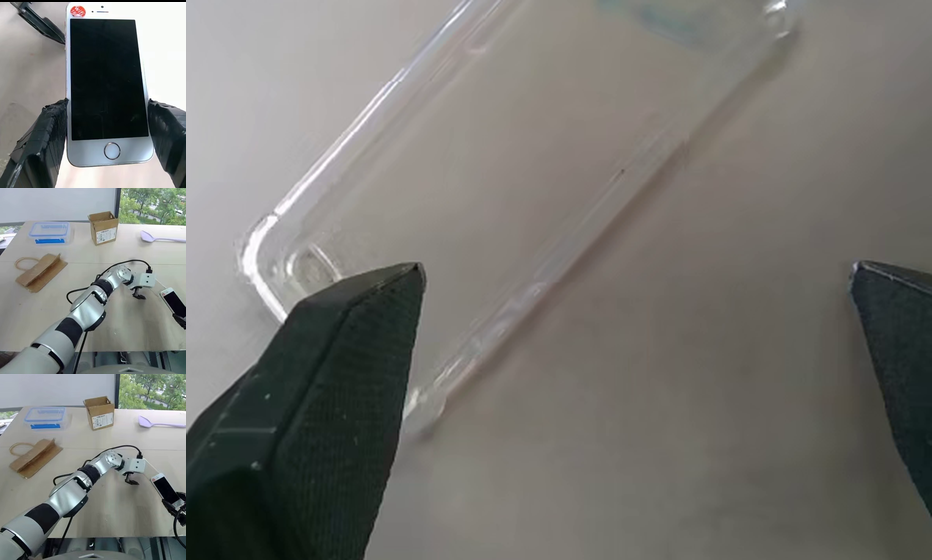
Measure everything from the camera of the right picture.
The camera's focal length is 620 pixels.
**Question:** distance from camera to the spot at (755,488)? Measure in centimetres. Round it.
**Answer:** 10 centimetres

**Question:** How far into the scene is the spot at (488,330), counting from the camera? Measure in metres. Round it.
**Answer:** 0.12 metres

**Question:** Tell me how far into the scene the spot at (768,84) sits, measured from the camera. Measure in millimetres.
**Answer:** 107 millimetres

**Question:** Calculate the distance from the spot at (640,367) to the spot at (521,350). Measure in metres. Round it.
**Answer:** 0.02 metres

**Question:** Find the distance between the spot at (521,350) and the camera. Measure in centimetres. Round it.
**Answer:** 11 centimetres

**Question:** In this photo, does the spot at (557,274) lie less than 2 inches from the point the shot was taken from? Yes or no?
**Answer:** No

